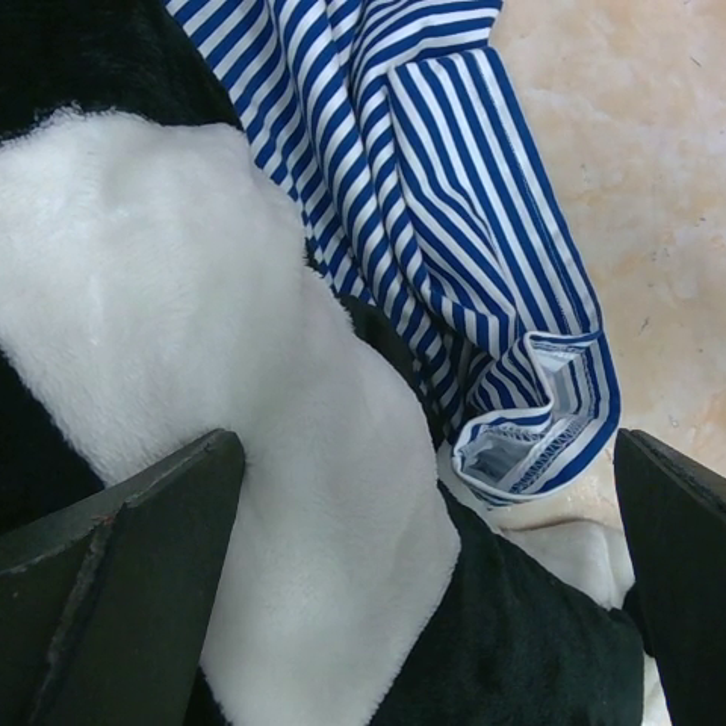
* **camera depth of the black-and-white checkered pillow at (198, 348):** 14 centimeters
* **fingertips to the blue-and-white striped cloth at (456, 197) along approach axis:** 16 centimeters
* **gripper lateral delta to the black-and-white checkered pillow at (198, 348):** 5 centimeters left
